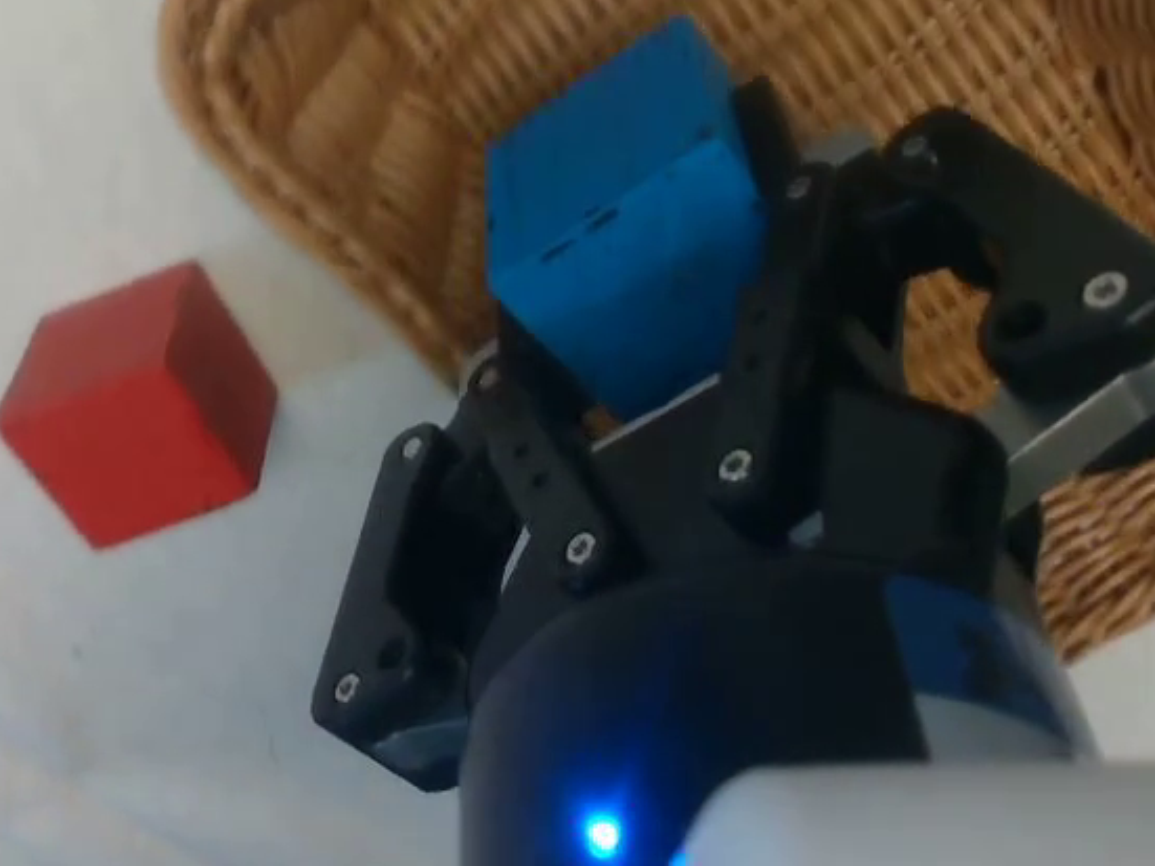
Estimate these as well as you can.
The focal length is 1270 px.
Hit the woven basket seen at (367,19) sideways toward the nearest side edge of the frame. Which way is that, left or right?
Left.
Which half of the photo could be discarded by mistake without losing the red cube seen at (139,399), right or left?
Right.
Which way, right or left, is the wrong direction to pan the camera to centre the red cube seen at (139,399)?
Right.
